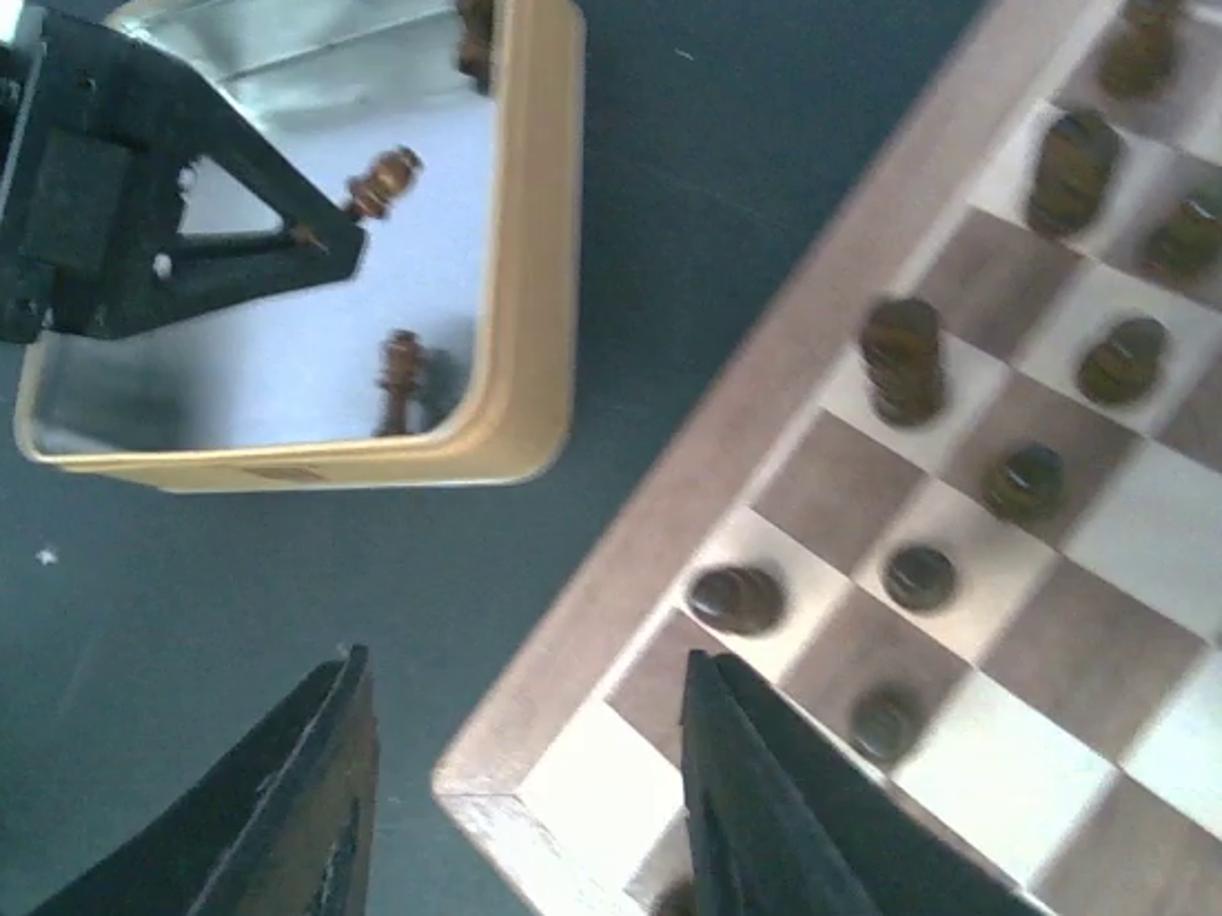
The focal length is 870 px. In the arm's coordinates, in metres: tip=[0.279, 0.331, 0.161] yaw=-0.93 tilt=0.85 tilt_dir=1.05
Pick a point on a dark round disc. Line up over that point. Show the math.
Dark round disc: at (919, 575)
Going straight down, the gripper lands at: (765, 686)
Gap right in the picture ~ 0.041 m
Gap up in the picture ~ 0.021 m
Picture right, in the arm's axes = (cos(yaw), sin(yaw)) = (cos(-0.93), sin(-0.93)) = (0.598, -0.802)
Picture up, in the arm's axes = (-sin(yaw), cos(yaw)) = (0.802, 0.598)
Move = gap right * picture right + gap up * picture up = 0.041 * (0.598, -0.802) + 0.021 * (0.802, 0.598) = (0.041, -0.020) m
Target = tip + move = (0.279, 0.331) + (0.041, -0.020) = (0.320, 0.311) m
Distance to move = sqrt(0.041**2 + (-0.020)**2) = 0.046 m
Lined up already (within 0.02 m)? 0.046 >= 0.02, so no
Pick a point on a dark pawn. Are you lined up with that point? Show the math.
Dark pawn: at (1121, 369)
Going straight down, the gripper lands at: (765, 686)
Gap right in the picture ~ 0.083 m
Gap up in the picture ~ 0.061 m
Picture right, in the arm's axes = (cos(yaw), sin(yaw)) = (cos(-0.93), sin(-0.93)) = (0.598, -0.802)
Picture up, in the arm's axes = (-sin(yaw), cos(yaw)) = (0.802, 0.598)
Move = gap right * picture right + gap up * picture up = 0.083 * (0.598, -0.802) + 0.061 * (0.802, 0.598) = (0.099, -0.030) m
Target = tip + move = (0.279, 0.331) + (0.099, -0.030) = (0.378, 0.301) m
Distance to move = sqrt(0.099**2 + (-0.030)**2) = 0.103 m
Lined up (within 0.02 m)? 0.103 >= 0.02, so no
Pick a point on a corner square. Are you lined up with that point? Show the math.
Corner square: at (839, 486)
Going straight down, the gripper lands at: (765, 686)
Gap right in the picture ~ 0.025 m
Gap up in the picture ~ 0.046 m
Picture right, in the arm's axes = (cos(yaw), sin(yaw)) = (cos(-0.93), sin(-0.93)) = (0.598, -0.802)
Picture up, in the arm's axes = (-sin(yaw), cos(yaw)) = (0.802, 0.598)
Move = gap right * picture right + gap up * picture up = 0.025 * (0.598, -0.802) + 0.046 * (0.802, 0.598) = (0.052, 0.007) m
Target = tip + move = (0.279, 0.331) + (0.052, 0.007) = (0.331, 0.338) m
Distance to move = sqrt(0.052**2 + 0.007**2) = 0.052 m
Lined up (within 0.02 m)? 0.052 >= 0.02, so no
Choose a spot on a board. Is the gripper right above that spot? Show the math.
Board: at (1067, 673)
Going straight down, the gripper lands at: (765, 686)
Gap right in the picture ~ 0.065 m
Gap up in the picture ~ 0.002 m
Picture right, in the arm's axes = (cos(yaw), sin(yaw)) = (cos(-0.93), sin(-0.93)) = (0.598, -0.802)
Picture up, in the arm's axes = (-sin(yaw), cos(yaw)) = (0.802, 0.598)
Move = gap right * picture right + gap up * picture up = 0.065 * (0.598, -0.802) + 0.002 * (0.802, 0.598) = (0.040, -0.051) m
Target = tip + move = (0.279, 0.331) + (0.040, -0.051) = (0.319, 0.280) m
Distance to move = sqrt(0.040**2 + (-0.051)**2) = 0.065 m
Lined up (within 0.02 m)? 0.065 >= 0.02, so no
